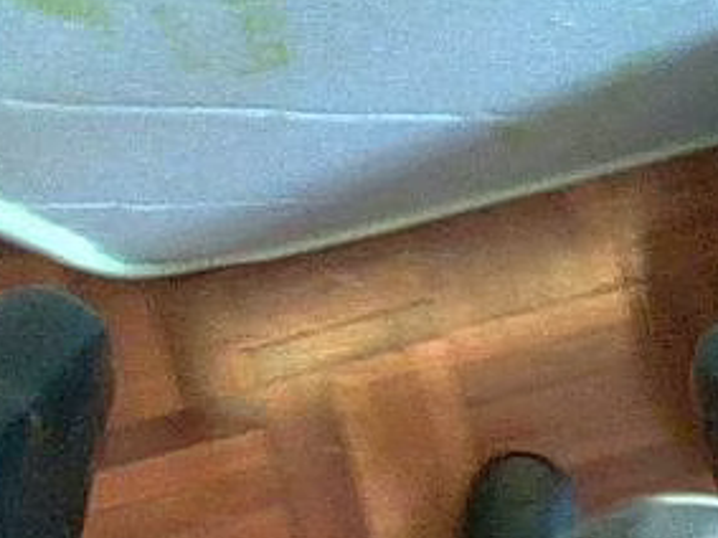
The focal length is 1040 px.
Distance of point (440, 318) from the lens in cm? Roughly 64.8 cm from the viewpoint.
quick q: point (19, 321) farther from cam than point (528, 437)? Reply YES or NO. NO.
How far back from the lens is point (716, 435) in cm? Close to 10.1 cm.
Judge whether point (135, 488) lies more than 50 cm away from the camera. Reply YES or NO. YES.
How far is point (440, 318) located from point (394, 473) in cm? 10.2 cm or so.
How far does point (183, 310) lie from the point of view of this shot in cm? Close to 66.4 cm.
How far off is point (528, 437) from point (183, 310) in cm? The distance is about 23.5 cm.
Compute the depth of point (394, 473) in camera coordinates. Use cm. It's 64.4 cm away.
